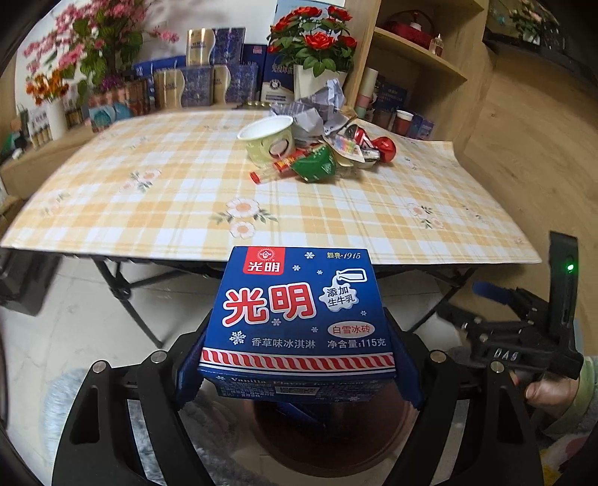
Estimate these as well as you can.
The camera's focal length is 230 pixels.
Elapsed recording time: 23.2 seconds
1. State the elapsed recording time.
23.2 seconds
2. Which one is closer up, point (116, 358) or the pale green paper cup located at (269, 140)?
The pale green paper cup located at (269, 140).
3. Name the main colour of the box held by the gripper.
The box held by the gripper is mainly blue.
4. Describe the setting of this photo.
It is an indoor room with a cloth-covered table, wooden shelving and a light tiled floor.
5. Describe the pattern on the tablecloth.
Checks with printed flowers
